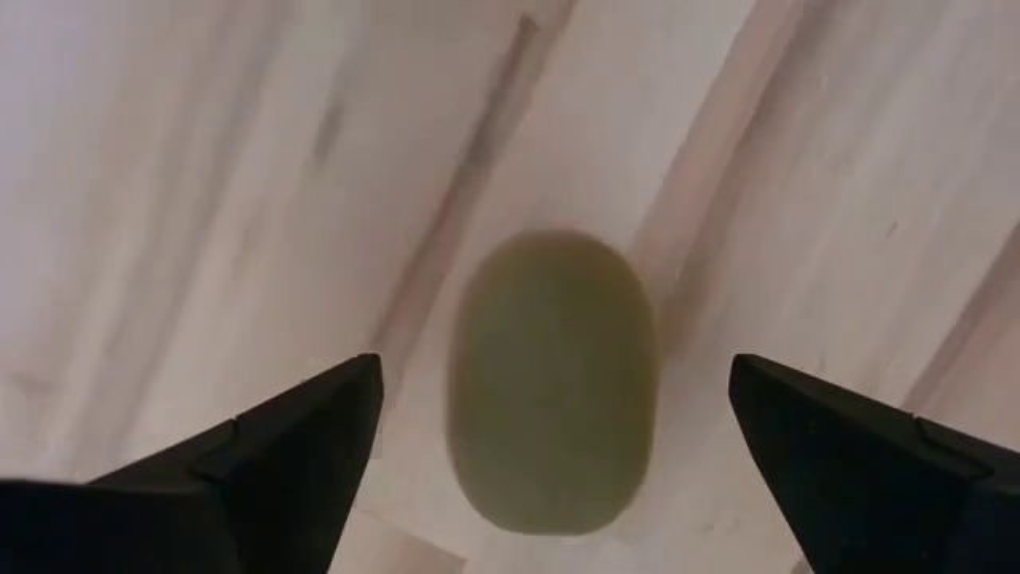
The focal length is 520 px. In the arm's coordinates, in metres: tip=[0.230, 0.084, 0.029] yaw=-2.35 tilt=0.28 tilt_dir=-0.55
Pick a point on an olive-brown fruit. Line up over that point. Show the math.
Olive-brown fruit: at (553, 383)
Going straight down, the gripper lands at: (561, 377)
Gap right in the picture ≈ -0.001 m
Gap up in the picture ≈ -0.001 m
Picture right, in the arm's axes = (cos(yaw), sin(yaw)) = (cos(-2.35), sin(-2.35)) = (-0.703, -0.711)
Picture up, in the arm's axes = (-sin(yaw), cos(yaw)) = (0.711, -0.703)
Move = gap right × picture right + gap up × picture up = -0.001 × (-0.703, -0.711) + (-0.001) × (0.711, -0.703) = (0.000, 0.001) m
New position = tip + move = (0.230, 0.084) + (0.000, 0.001) = (0.230, 0.085) m
Distance to move = √(0.000² + 0.001²) = 0.001 m
Lined up already (within 0.02 m)? 0.001 < 0.02, so yes
